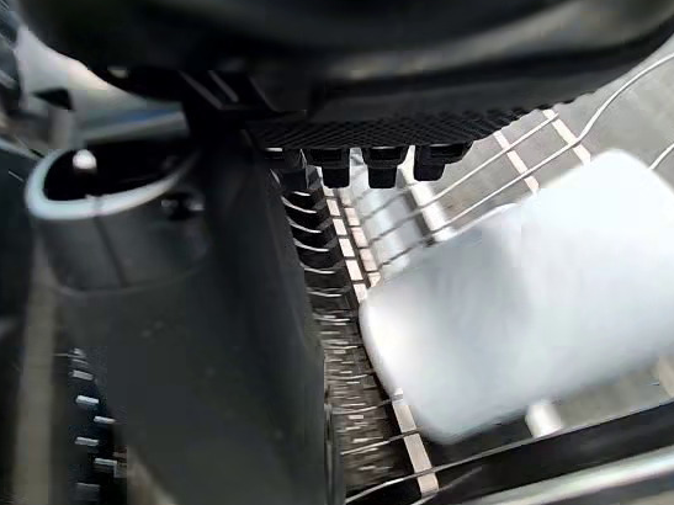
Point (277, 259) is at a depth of 2.4 in.
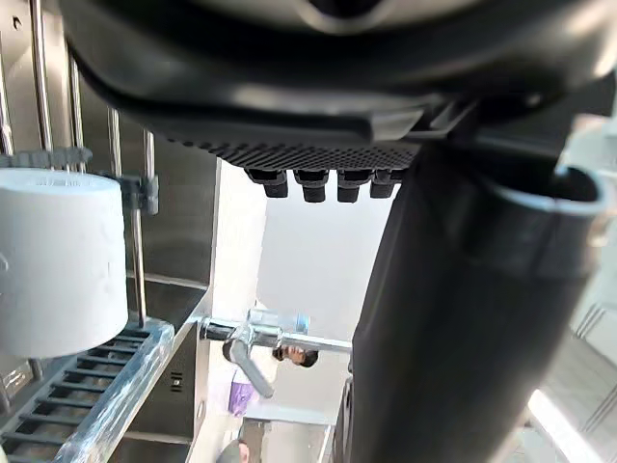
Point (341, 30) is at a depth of 1.5 in.
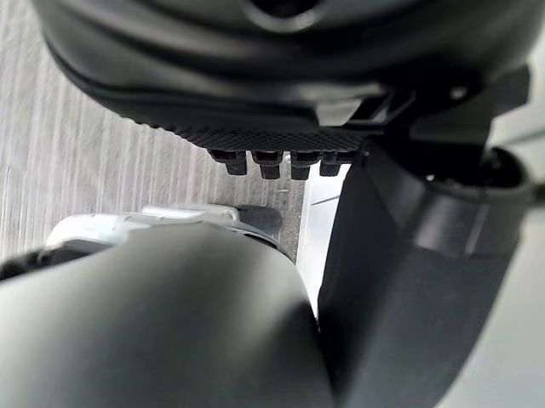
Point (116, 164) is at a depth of 22.7 in.
